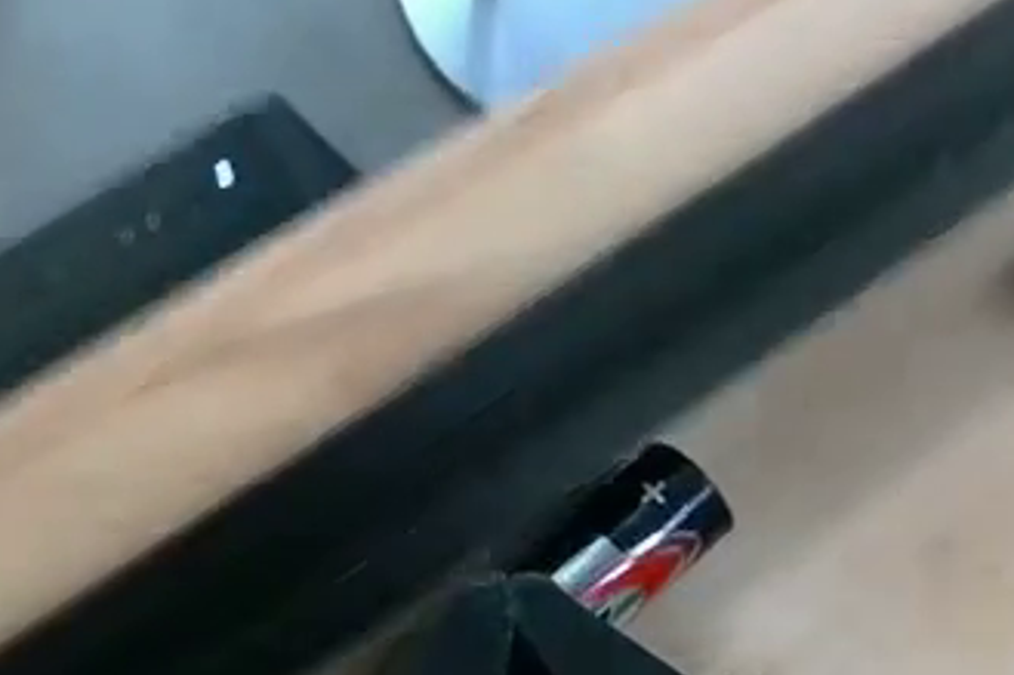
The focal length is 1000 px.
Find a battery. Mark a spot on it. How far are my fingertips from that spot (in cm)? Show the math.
Where the fingertips would meet: pixel (516, 631), depth ≈ 11.0 cm
Battery: pixel (642, 537), depth ≈ 10.0 cm
Forward = object depth − fingertip depth = 10.0 − 11.0 = -1.0 cm
Right of the fingertips ≈ 1.2 cm
Down from the fingertips ≈ -1.1 cm
Straight-line distance = √(forward² + right² + down²) = √((-1.0)² + 1.2² + (-1.1)²) = 1.9 cm
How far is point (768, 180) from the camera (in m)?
0.097
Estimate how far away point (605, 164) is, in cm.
9.6
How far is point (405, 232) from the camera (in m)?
0.094
